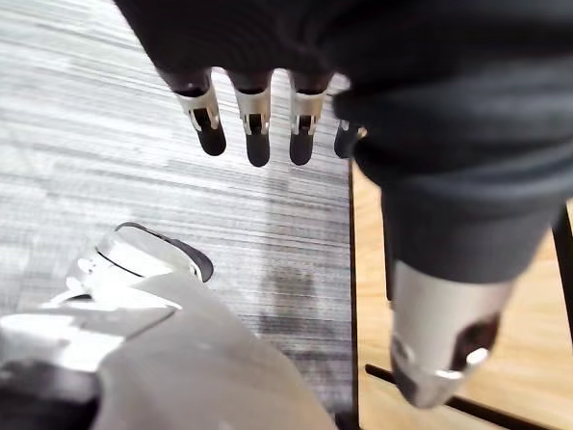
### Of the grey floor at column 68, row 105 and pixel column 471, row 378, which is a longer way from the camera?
the grey floor at column 68, row 105

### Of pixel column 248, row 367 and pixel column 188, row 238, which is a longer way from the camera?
pixel column 188, row 238

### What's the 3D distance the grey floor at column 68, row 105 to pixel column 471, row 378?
88.7cm

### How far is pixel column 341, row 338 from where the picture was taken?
65.4cm

